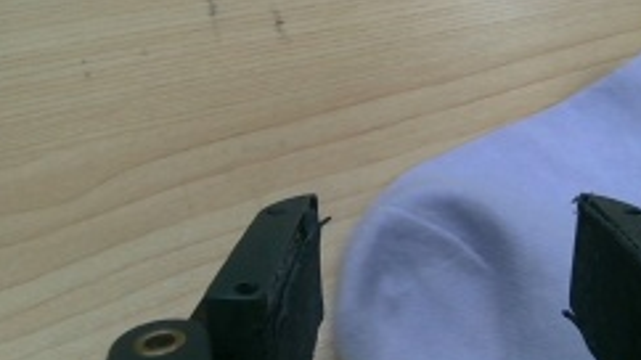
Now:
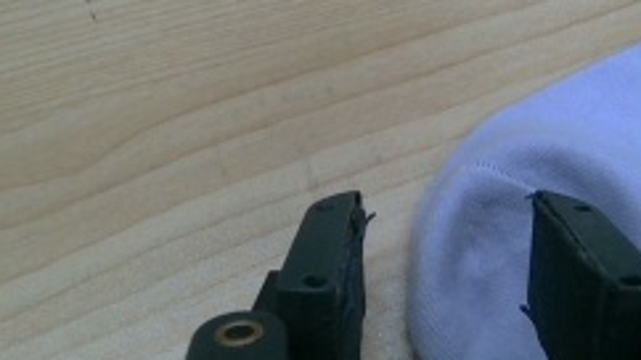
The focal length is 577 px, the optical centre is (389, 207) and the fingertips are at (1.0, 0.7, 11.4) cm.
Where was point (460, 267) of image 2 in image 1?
[376, 287]
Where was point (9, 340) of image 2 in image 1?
[0, 338]
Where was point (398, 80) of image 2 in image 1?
[338, 138]
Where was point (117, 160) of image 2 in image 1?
[101, 193]
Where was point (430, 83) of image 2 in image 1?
[364, 141]
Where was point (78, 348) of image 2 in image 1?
[58, 346]
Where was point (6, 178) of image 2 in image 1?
[5, 205]
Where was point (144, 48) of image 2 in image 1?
[129, 103]
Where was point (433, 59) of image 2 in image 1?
[367, 122]
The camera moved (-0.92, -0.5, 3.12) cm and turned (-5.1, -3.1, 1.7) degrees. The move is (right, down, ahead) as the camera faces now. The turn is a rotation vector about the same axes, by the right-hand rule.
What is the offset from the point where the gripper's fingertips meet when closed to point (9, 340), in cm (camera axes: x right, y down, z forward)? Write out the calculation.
Match in image 1: (0, 338)
Lens distortion: small
Without the rotation = (0, 338) rotated by (5.1, 3.1, -1.7) degrees = (53, 292)
Shift in y = 292 − 340 = -48 px
Pixels from centre = 292 − 207 = 85 px
Depth = (focal length × move down − pixels from centre × move ahead) / shift = (577 × (-0.5) − 85 × 3.12) / (-48) = (-288.5 − 265.2) / (-48) = -553.7 / (-48) = 11.5 cm
Right of the camera = (x − centre x) × depth / focal length = (9 − 389) × 11.5 / 577 = -7.6 cm
Down from the camera = (y − centre y) × depth / focal length = (340 − 207) × 11.5 / 577 = 2.7 cm
From the fingertips = (right, down, depth) − fingertips = (-7.6, 2.7, 11.5) − (1.0, 0.7, 11.4) = (-8.6, 2.0, 0.1) cm
Between the fingers? no
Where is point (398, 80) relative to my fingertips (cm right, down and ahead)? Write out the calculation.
Match in image 1: (338, 138)
Lens distortion: small
Without the rotation = (338, 138) rotated by (5.1, 3.1, -1.7) degrees = (366, 87)
Shift in x = 366 − 398 = -32 px
Pixels from centre = 366 − 389 = -23 px
Depth = (focal length × move right − pixels from centre × move ahead) / shift = (577 × (-0.92) − (-23) × 3.12) / (-32) = (-530.84 − (-71.76)) / (-32) = -459.08 / (-32) = 14.3 cm
Right of the camera = (x − centre x) × depth / focal length = (398 − 389) × 14.3 / 577 = 0.2 cm
Down from the camera = (y − centre y) × depth / focal length = (80 − 207) × 14.3 / 577 = -3.1 cm
From the fingertips = (right, down, depth) − fingertips = (0.2, -3.1, 14.3) − (1.0, 0.7, 11.4) = (-0.8, -3.8, 2.9) cm
Between the fingers? no
